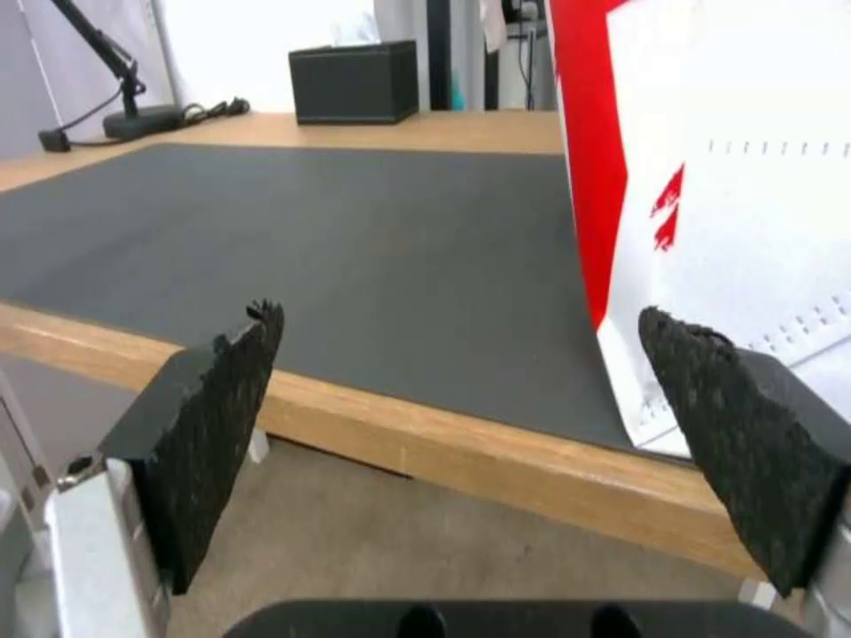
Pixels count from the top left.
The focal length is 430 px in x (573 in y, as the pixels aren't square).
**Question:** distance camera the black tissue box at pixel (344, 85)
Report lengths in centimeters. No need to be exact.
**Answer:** 73 centimeters.

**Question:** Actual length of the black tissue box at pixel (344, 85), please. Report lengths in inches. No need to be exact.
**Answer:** 9 inches.

